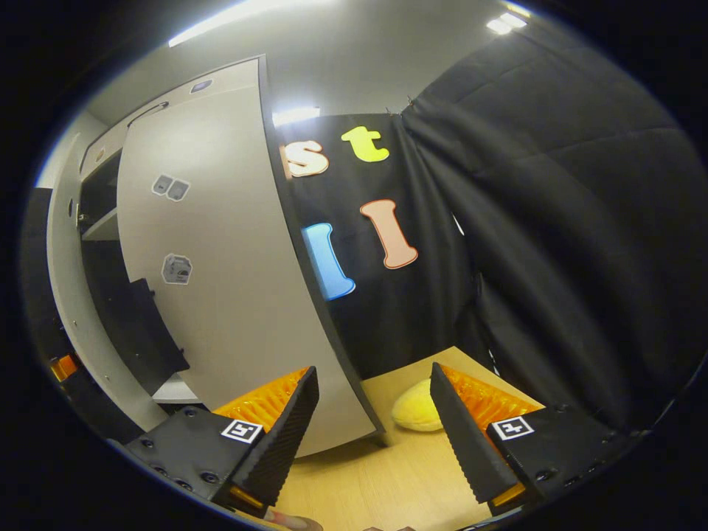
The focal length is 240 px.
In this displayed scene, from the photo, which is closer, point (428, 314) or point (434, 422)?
point (434, 422)

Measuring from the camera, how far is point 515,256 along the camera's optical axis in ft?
2.297

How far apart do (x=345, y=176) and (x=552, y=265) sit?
2.806 ft

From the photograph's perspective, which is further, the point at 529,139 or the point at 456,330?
the point at 456,330

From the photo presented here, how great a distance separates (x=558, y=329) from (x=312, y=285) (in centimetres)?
83.4

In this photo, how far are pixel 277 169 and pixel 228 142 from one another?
0.097m

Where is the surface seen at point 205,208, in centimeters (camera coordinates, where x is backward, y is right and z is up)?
(-26.5, -20.3, 8.8)

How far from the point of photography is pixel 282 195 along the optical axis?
30.1cm

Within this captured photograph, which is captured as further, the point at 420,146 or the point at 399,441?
the point at 420,146

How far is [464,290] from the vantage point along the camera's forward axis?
94.2cm

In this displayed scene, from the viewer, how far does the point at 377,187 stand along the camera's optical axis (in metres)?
0.920

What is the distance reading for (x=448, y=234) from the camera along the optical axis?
932 mm

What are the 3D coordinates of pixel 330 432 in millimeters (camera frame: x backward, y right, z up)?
(-336, -52, -355)

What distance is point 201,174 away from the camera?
0.842ft

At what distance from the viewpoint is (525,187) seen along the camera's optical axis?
57.1cm

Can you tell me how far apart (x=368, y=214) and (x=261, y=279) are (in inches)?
25.78

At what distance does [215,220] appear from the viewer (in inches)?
10.71

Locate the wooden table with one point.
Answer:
[379, 472]
